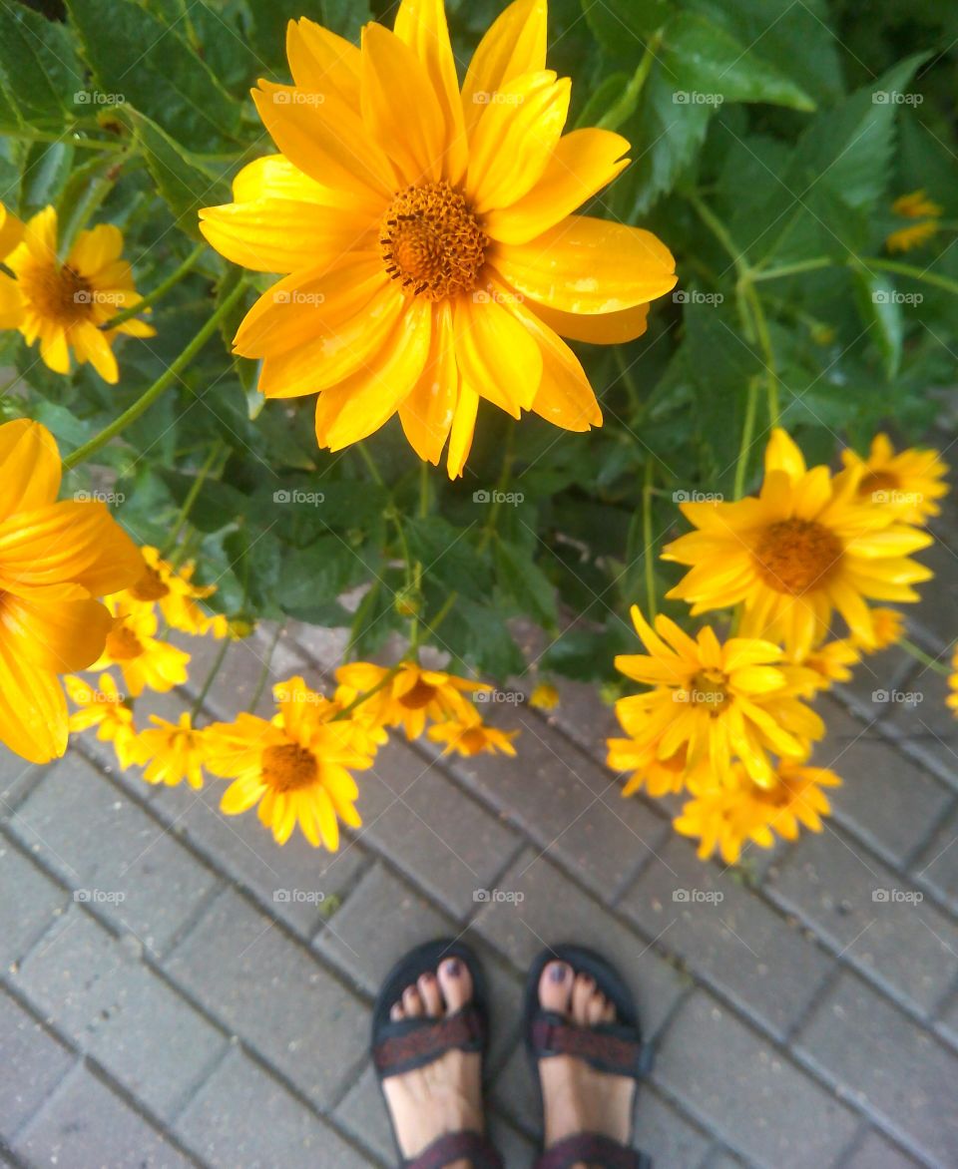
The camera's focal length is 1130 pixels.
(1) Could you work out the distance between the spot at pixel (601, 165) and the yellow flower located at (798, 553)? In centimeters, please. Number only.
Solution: 13.6
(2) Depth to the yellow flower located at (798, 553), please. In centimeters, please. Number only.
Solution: 31.9
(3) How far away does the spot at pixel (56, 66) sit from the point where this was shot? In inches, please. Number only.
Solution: 10.7
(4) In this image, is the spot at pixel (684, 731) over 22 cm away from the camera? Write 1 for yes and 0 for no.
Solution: 1
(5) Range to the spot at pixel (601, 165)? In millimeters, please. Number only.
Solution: 227
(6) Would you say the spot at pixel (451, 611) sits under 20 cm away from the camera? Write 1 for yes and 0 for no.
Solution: 0
